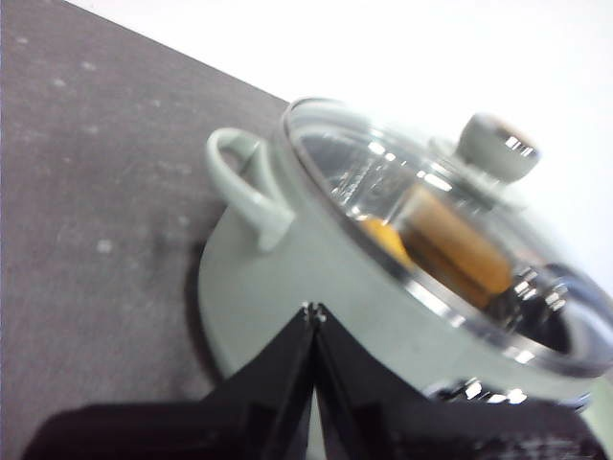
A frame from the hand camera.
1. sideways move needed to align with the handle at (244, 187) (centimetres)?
left 3 cm
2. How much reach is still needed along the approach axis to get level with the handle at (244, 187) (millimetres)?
78 mm
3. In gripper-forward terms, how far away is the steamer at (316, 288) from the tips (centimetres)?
6 cm
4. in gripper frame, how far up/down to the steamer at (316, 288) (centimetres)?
down 2 cm
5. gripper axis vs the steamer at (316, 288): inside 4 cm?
yes
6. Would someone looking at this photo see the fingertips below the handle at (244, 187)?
yes
